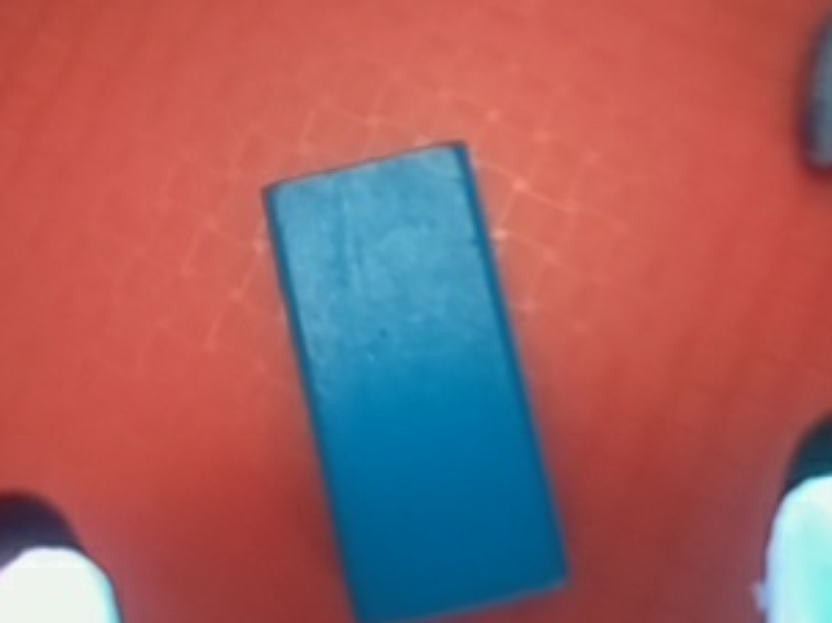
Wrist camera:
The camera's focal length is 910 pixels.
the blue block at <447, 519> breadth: 2.7 cm
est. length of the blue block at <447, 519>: 6.0 cm
